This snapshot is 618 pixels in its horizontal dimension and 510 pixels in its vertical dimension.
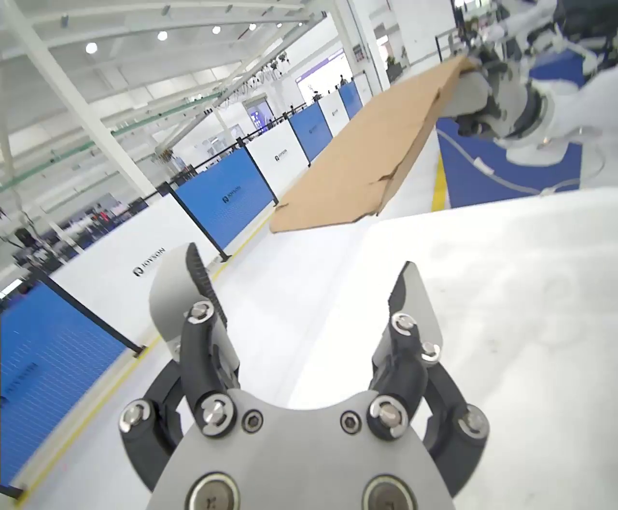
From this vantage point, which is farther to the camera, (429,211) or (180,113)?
(180,113)

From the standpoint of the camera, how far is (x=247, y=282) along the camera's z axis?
2.254 m

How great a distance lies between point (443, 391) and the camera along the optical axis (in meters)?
0.076

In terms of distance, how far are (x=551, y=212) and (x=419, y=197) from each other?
1.756 m

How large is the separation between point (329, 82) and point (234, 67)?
8.675ft

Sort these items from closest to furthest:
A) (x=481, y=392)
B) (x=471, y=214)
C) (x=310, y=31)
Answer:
(x=481, y=392) → (x=471, y=214) → (x=310, y=31)

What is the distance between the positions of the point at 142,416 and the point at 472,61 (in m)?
0.313

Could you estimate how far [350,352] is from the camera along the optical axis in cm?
45.5

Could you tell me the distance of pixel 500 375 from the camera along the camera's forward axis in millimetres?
309

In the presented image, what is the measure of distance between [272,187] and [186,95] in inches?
158.73

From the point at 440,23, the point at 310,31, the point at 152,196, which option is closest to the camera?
the point at 152,196

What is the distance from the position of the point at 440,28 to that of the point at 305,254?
6802mm

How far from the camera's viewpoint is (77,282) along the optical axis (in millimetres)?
1837

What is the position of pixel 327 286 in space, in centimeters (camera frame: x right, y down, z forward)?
(19.4, 18.6, 171.8)

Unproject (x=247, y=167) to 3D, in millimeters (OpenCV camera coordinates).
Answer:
(-818, -1433, 3510)

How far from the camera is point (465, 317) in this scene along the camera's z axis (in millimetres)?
397

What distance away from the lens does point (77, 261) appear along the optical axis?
1859 mm

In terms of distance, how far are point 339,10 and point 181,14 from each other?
364.3 cm

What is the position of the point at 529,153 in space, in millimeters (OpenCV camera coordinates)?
(319, -151, 298)

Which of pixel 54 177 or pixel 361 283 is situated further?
pixel 54 177

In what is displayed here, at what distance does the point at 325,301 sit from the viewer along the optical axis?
160.4 cm

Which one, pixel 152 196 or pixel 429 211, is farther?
pixel 152 196

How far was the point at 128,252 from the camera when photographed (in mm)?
2159
